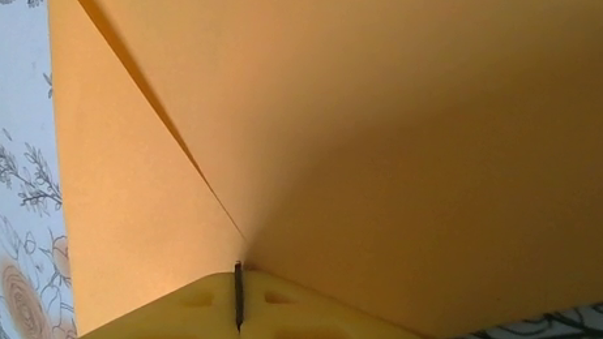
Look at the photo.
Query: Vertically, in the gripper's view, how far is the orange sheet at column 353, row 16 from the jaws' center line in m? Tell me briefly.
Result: That's 0.054m up, gripper frame.
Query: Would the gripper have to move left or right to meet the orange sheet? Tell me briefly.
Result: Going by the photo, right.
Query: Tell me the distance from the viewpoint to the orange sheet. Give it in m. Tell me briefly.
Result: The depth is 0.065m.
